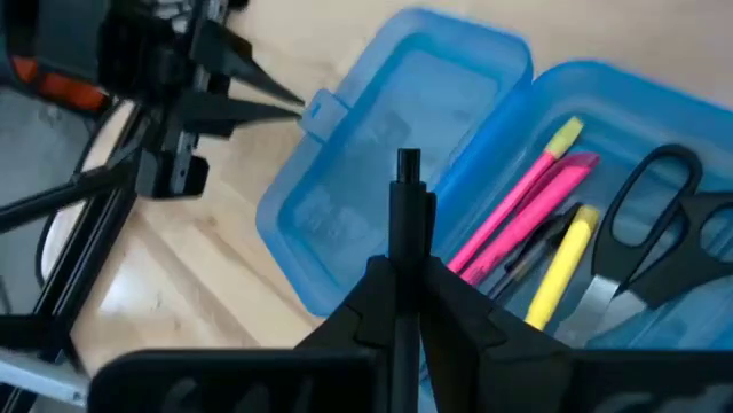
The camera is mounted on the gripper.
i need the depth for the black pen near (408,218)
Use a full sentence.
In this image, the depth of the black pen near (408,218) is roughly 9.6 cm.
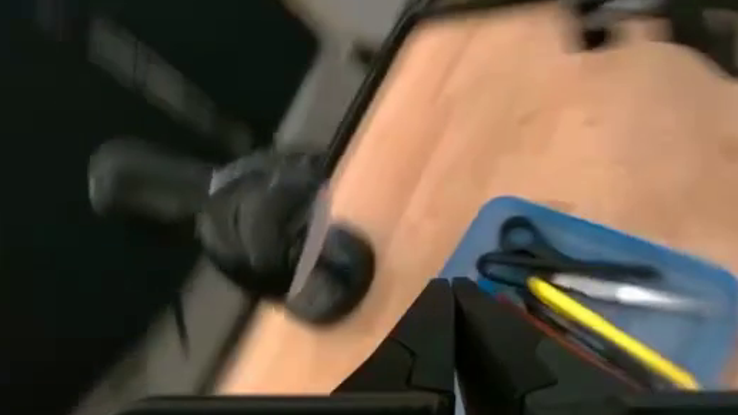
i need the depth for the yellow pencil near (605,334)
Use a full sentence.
In this image, the depth of the yellow pencil near (605,334) is roughly 33.1 cm.
